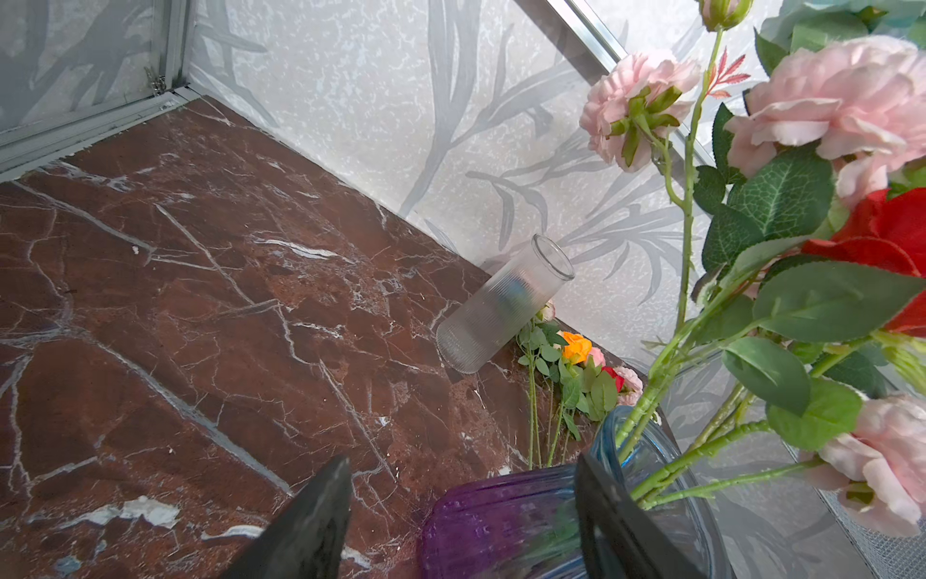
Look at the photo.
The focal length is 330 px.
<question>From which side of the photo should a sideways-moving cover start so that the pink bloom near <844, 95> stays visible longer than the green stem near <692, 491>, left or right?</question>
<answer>Left</answer>
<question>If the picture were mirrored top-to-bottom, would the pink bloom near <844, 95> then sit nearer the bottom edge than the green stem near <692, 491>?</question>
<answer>Yes</answer>
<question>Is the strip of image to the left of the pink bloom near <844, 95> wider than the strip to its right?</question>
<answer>Yes</answer>
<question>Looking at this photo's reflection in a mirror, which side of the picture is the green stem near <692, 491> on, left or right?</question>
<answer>Left</answer>
